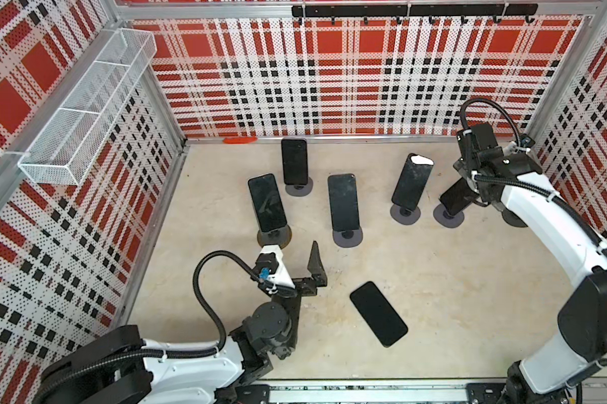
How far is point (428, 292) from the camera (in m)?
0.905
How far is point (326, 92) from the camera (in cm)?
115.4
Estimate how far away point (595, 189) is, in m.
0.966
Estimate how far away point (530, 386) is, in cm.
63.6
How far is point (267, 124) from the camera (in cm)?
125.6
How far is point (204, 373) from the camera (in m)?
0.537
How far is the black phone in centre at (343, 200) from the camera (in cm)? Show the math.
Edges: (340, 173), (346, 226)
True size ≈ 13.7 cm
Apparent size = √((346 − 340)² + (226 − 173)²) = 53 px
Focal length ≈ 370 px
Distance = focal length × true size / apparent size = 370 × 13.7 / 53 = 95.6 cm
